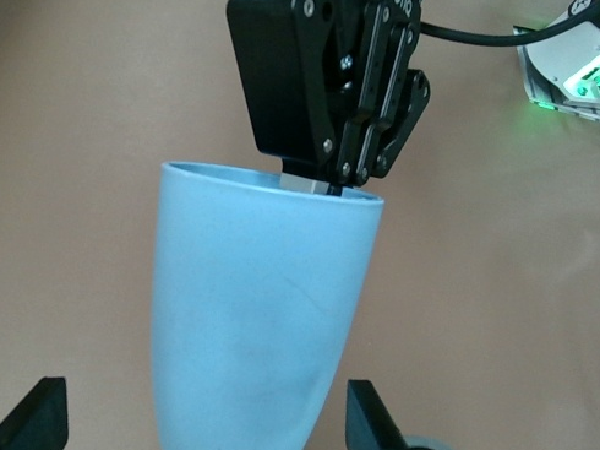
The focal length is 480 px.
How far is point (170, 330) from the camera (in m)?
0.200
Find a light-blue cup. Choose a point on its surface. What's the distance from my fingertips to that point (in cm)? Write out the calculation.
Where the fingertips would meet: pixel (209, 388), depth ≈ 16.4 cm
Light-blue cup: pixel (261, 265), depth ≈ 17.6 cm
Forward = object depth - fingertip depth = 17.6 - 16.4 = 1.2 cm
Right of the fingertips ≈ 1.9 cm
Down from the fingertips ≈ -4.1 cm
Distance = sqrt(forward^2 + right^2 + down^2) = sqrt(1.2^2 + 1.9^2 + (-4.1)^2) = 4.7 cm
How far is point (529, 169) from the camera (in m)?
0.719
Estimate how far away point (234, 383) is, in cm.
19.1
